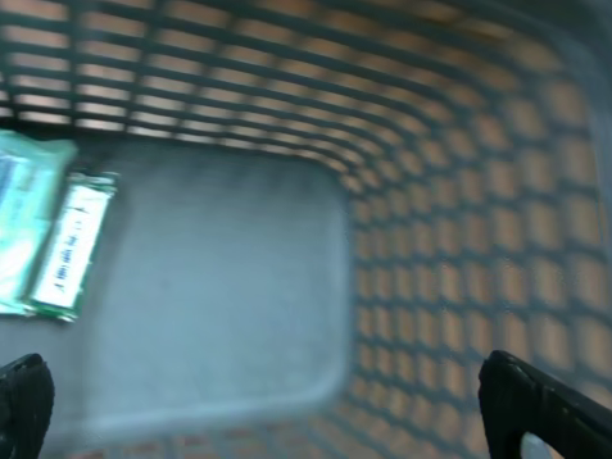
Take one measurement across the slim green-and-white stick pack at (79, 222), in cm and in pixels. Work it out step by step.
Real span ≈ 9.3 cm
Edge pixels: (51, 303), (95, 176)
Apparent span = sqrt((95 - 51)^2 + (303 - 176)^2) = 134 px
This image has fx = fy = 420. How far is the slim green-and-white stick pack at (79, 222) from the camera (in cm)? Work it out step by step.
Depth = focal length * real span / apparent span = 420 * 9.3 / 134 = 29.1 cm
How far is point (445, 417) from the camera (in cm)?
29.5
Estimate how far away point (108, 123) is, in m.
0.30
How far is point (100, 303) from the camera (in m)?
0.31
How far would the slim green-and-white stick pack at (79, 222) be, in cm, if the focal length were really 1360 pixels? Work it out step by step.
Depth = focal length * real span / apparent span = 1360 * 9.3 / 134 = 94.4 cm
